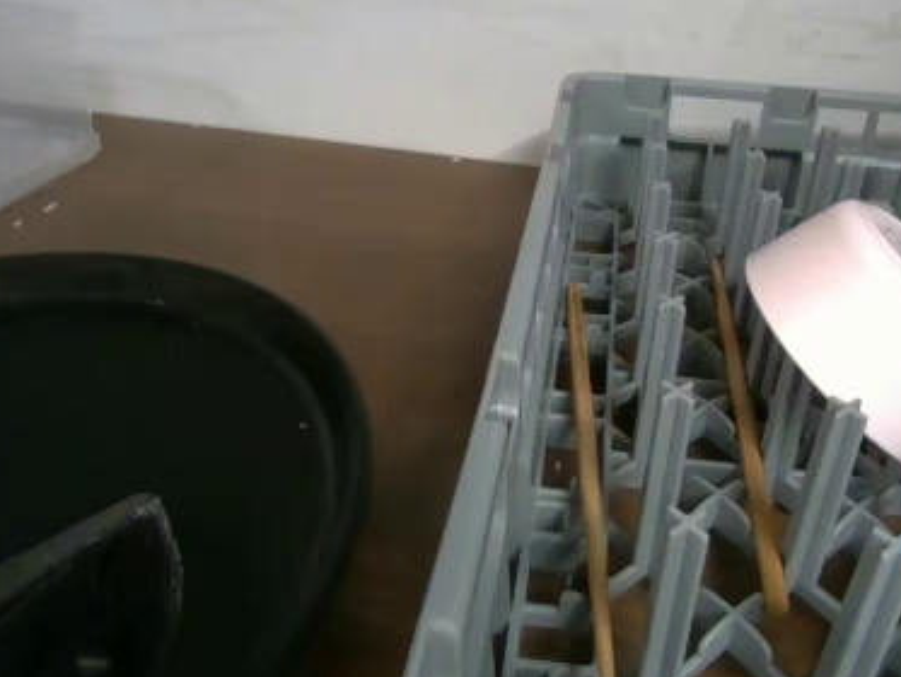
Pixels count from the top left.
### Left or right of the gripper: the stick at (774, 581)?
Right

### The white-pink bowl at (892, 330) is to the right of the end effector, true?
Yes

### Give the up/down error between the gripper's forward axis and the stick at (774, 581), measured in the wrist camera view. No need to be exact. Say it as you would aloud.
Down fifteen centimetres

